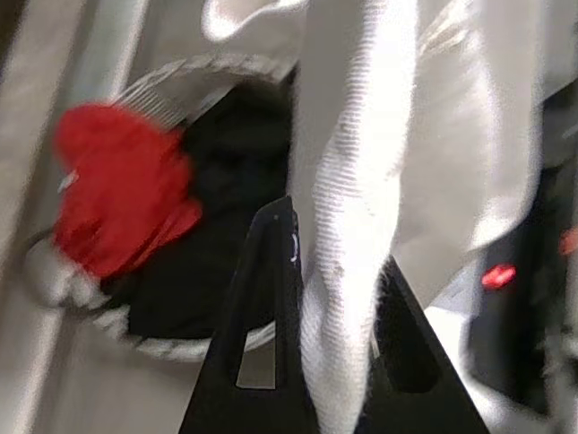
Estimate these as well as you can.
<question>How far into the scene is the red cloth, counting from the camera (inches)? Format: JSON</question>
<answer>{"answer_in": 25.2}</answer>
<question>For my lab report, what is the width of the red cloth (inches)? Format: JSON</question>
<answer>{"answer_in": 5.6}</answer>
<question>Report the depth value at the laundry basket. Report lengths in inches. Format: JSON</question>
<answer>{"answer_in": 28.4}</answer>
